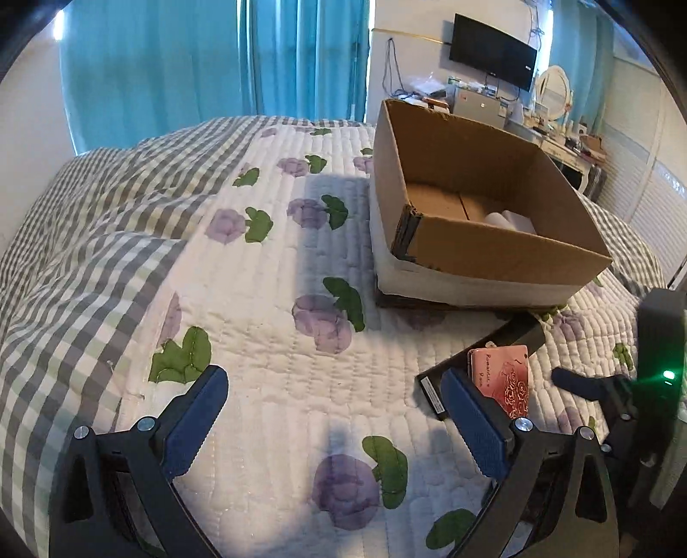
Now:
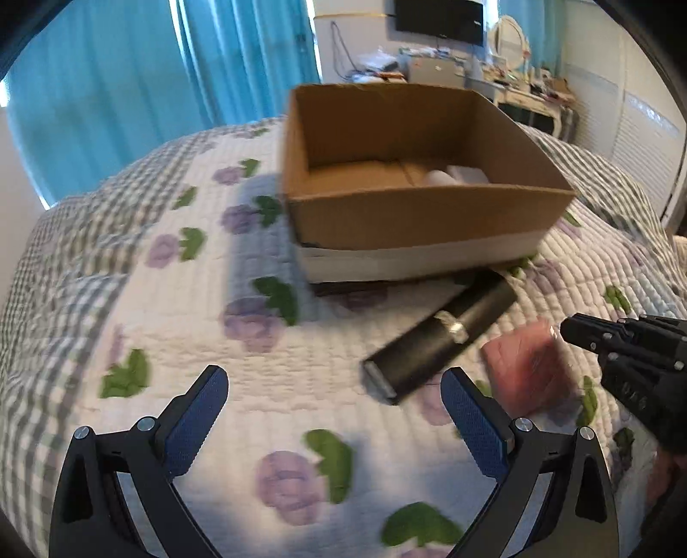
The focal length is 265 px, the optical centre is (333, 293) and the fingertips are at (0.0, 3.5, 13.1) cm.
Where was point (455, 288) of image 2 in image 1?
[497, 322]
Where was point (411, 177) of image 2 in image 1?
[468, 212]
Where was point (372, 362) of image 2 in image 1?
[426, 379]
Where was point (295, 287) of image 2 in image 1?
[360, 293]
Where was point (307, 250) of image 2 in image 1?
[400, 262]
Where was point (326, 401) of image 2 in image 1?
[382, 409]
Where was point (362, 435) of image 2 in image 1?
[410, 444]
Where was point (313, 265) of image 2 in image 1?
[400, 278]
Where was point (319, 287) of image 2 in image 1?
[387, 299]
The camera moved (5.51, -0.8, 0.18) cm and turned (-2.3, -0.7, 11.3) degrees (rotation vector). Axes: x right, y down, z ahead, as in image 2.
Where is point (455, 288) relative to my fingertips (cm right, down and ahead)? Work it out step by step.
In image 1: (497, 322)
Lens distortion: too large to triangulate
Depth ≈ 21.4 cm
Right of the camera ≈ 10.6 cm
Down from the camera ≈ -0.5 cm
From the fingertips = (right, down, depth) − fingertips = (10.6, -0.5, 21.4) − (0.0, 3.5, 13.1) = (10.6, -4.0, 8.3) cm
Is that point where the fingertips would close? no
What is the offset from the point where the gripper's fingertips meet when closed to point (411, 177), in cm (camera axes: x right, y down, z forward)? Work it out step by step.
In image 1: (468, 212)
Lens distortion: too large to triangulate
Depth ≈ 27.6 cm
Right of the camera ≈ 9.0 cm
Down from the camera ≈ -13.5 cm
From the fingertips = (right, down, depth) − fingertips = (9.0, -13.5, 27.6) − (0.0, 3.5, 13.1) = (9.0, -17.0, 14.5) cm
Is that point where the fingertips would close? no
